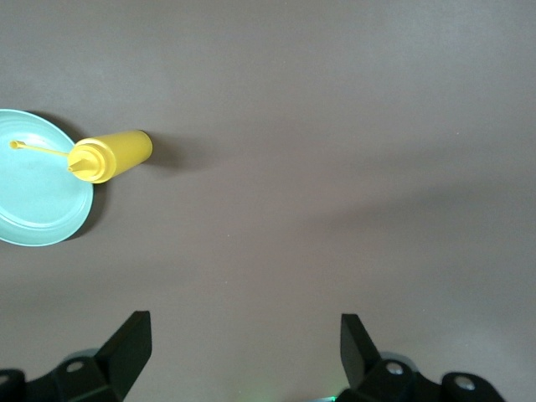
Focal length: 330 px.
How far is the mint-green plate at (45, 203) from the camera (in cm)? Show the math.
Real size ≈ 18.4 cm
Edges: (46, 121), (46, 244)
Apparent size = 244 - 121 = 123 px
Depth = focal length · real size / apparent size = 330 · 18.4 / 123 = 49.4 cm
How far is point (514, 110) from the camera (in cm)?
47.2
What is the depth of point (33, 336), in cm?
55.5
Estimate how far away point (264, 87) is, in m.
0.453
